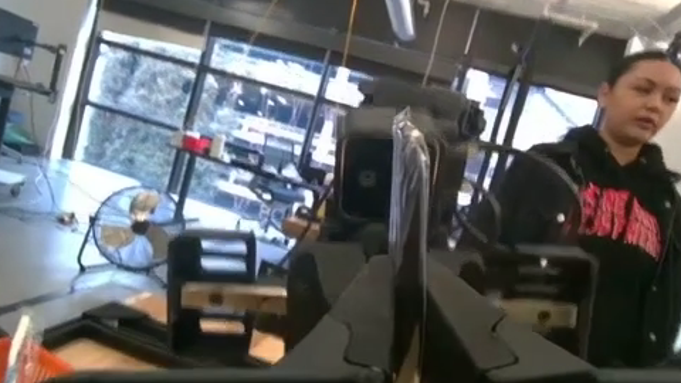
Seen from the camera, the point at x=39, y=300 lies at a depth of 2.538 m.
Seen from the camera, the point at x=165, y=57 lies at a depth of 4.776 m.
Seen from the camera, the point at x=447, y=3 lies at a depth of 4.297 m.
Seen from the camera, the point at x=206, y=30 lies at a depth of 4.732 m.
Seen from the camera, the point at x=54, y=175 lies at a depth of 4.504 m.
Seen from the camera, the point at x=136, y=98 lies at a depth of 4.819 m.
